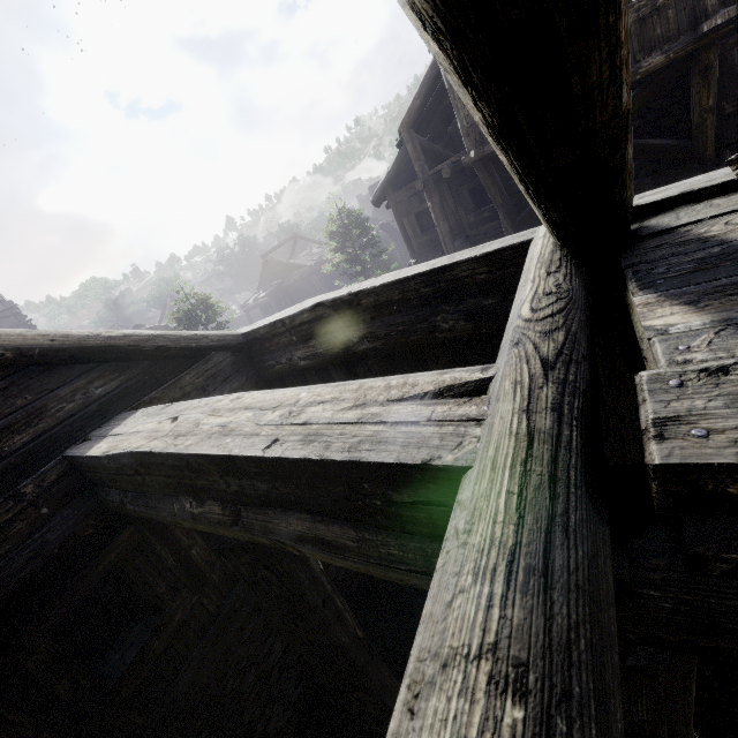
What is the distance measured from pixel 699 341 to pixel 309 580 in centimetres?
300

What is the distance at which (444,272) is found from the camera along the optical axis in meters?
3.45

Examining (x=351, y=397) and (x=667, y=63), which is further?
(x=667, y=63)

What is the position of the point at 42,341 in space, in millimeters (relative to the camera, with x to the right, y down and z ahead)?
(-3123, -259, 3525)

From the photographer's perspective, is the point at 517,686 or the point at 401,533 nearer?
the point at 517,686

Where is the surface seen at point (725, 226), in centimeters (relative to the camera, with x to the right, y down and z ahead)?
(193, -77, 199)

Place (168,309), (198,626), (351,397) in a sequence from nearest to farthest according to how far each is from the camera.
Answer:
(351,397) → (198,626) → (168,309)

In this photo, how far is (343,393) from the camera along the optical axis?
2018mm

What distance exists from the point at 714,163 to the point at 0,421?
14.6m

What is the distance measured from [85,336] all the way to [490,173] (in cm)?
1018

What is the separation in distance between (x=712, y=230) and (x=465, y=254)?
5.73 ft

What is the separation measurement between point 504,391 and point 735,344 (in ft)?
2.50

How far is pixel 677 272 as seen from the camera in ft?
5.89

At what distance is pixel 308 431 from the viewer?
1777 mm

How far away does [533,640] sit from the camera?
0.69m

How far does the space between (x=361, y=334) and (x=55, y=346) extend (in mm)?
3034

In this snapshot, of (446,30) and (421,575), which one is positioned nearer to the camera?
(446,30)

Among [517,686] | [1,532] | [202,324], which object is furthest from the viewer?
[202,324]

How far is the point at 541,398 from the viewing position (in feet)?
4.02

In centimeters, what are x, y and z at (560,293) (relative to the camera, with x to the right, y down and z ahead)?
(96, -38, 185)

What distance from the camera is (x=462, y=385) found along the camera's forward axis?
1.60 m

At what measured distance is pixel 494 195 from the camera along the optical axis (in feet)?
35.0

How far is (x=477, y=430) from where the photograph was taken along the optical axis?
4.17 ft
